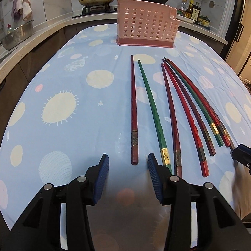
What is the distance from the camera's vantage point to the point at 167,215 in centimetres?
9.3

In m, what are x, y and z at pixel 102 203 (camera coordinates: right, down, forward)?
(-0.024, 0.080, 0.101)

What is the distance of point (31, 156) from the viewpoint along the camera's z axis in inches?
4.74

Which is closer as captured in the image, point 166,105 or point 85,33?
point 166,105

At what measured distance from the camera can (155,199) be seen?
10.5 cm

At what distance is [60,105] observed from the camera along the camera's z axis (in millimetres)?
165

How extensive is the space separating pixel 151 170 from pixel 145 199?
0.034 meters

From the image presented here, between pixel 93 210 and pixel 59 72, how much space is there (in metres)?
0.257

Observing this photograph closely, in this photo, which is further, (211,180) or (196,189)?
(211,180)

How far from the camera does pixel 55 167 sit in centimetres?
11.7

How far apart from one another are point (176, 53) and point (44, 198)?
1.309 ft

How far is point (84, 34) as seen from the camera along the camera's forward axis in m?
0.358

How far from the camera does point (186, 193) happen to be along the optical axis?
0.060 meters

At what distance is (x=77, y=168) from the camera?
120 millimetres

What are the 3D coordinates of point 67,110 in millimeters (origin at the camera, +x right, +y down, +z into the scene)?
(-85, -21, 160)

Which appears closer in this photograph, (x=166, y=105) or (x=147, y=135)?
(x=147, y=135)

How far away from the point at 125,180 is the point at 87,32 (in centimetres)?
54.5
